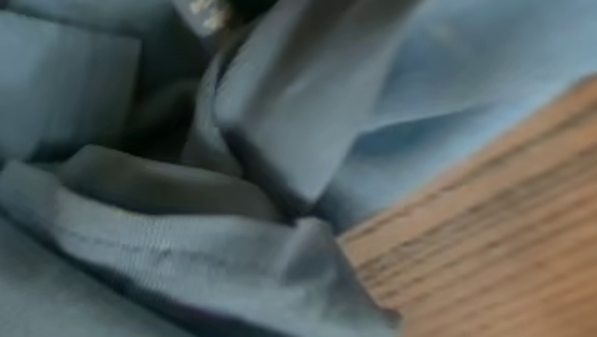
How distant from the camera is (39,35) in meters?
0.138

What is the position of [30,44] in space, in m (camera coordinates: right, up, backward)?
(-0.060, 0.028, -0.139)

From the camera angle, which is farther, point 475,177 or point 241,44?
point 475,177

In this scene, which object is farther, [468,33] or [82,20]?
[82,20]

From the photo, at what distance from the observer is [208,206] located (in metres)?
0.123

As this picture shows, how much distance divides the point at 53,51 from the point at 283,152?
0.059 meters

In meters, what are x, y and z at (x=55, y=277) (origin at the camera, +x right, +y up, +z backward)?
(-0.051, -0.023, -0.128)

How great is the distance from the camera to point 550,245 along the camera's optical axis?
0.171m

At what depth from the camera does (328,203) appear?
0.141 metres

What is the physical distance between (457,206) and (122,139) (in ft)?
0.297

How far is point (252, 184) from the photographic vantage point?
12.9cm

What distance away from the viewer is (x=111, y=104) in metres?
0.143

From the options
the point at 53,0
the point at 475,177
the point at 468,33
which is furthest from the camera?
the point at 475,177

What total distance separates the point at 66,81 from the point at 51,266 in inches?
1.69

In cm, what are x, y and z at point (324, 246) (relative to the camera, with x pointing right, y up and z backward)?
(0.6, -1.6, -12.5)

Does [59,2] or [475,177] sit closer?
[59,2]

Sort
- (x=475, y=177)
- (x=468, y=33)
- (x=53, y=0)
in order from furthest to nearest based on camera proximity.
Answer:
(x=475, y=177), (x=53, y=0), (x=468, y=33)

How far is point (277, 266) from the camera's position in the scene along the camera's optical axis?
0.121 meters

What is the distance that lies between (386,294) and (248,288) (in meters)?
0.070

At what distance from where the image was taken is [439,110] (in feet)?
0.402

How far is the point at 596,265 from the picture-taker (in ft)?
0.575

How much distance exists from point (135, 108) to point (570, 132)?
4.37 inches

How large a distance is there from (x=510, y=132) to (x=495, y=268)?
0.047 meters
